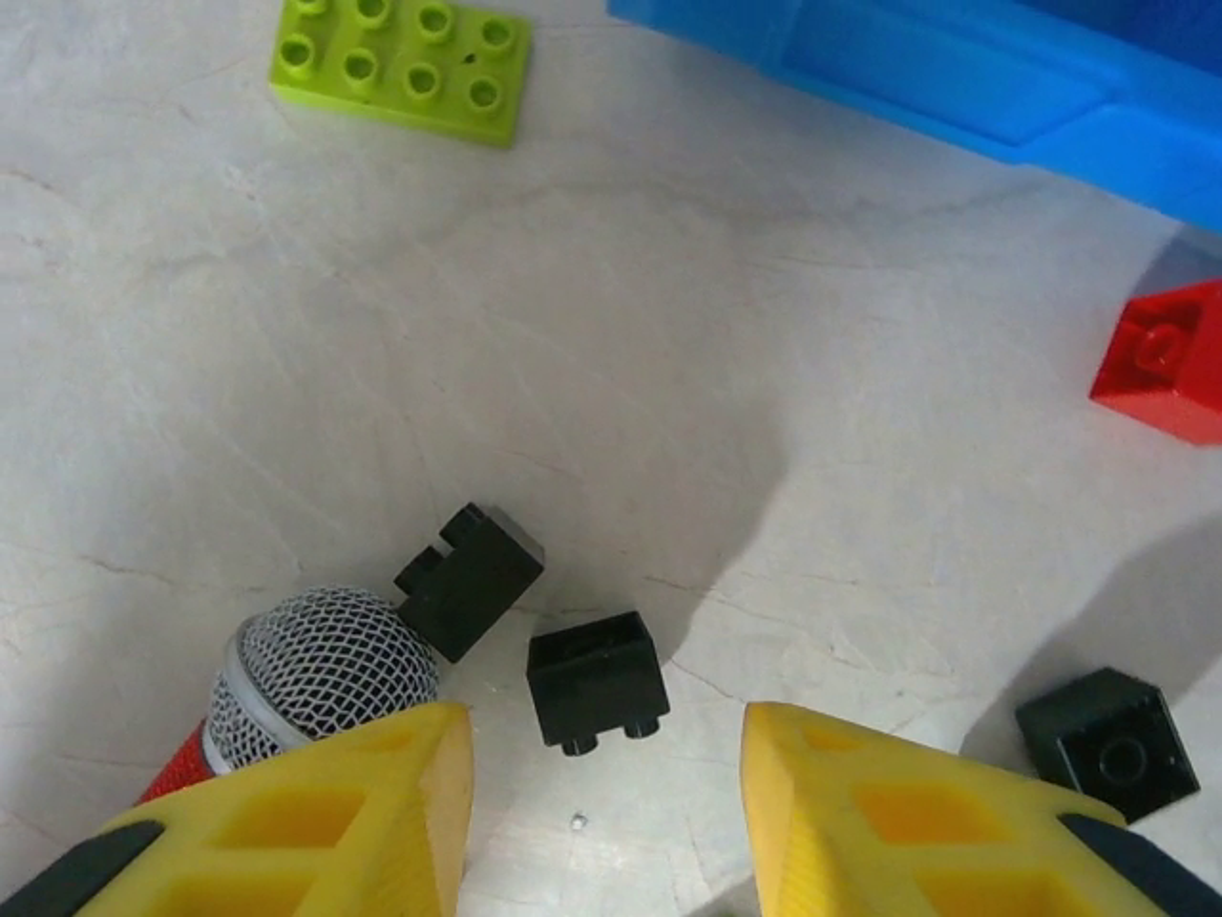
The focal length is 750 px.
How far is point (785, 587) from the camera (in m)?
0.214
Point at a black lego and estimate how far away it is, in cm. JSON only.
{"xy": [596, 681], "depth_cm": 17.8}
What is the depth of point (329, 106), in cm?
19.8
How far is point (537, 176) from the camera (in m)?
0.206
